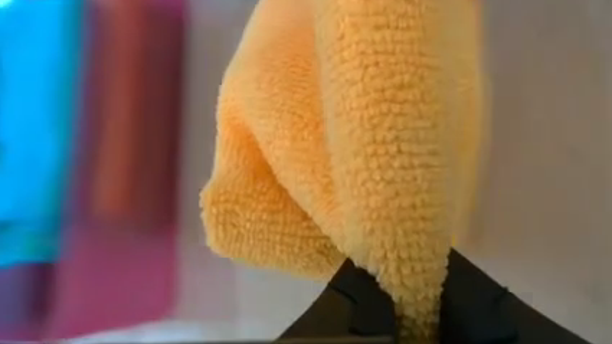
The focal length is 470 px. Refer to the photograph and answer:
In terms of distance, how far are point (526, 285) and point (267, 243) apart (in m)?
0.09

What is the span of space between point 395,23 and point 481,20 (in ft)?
0.36

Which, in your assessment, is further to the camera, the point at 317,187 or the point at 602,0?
the point at 602,0

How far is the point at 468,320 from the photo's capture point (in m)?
0.06

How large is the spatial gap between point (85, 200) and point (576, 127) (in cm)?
24.2

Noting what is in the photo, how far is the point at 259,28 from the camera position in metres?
0.13

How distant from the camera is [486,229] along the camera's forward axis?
0.543ft

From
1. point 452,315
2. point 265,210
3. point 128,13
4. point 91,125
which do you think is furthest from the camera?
point 128,13

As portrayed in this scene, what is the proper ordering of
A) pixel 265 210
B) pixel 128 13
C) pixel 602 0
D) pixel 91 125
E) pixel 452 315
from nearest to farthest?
pixel 452 315 → pixel 265 210 → pixel 602 0 → pixel 91 125 → pixel 128 13

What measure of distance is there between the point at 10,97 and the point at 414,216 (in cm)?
28.7

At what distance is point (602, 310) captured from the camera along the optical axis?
0.13 metres

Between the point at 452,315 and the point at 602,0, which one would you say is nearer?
the point at 452,315

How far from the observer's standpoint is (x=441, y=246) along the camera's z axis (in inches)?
3.30

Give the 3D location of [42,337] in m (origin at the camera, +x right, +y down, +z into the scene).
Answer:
(-0.142, 0.090, 0.270)

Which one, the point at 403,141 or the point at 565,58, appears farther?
the point at 565,58

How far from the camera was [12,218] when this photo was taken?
0.900ft

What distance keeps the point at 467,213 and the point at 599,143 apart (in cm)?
5.2

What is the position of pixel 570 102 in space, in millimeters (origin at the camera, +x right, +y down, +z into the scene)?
(92, -24, 152)

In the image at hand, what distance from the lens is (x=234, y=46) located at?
0.30 metres

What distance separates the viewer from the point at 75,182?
0.26 meters

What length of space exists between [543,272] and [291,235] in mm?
92

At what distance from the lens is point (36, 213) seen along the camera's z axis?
0.26m

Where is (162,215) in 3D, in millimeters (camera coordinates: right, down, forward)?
(-87, 27, 297)
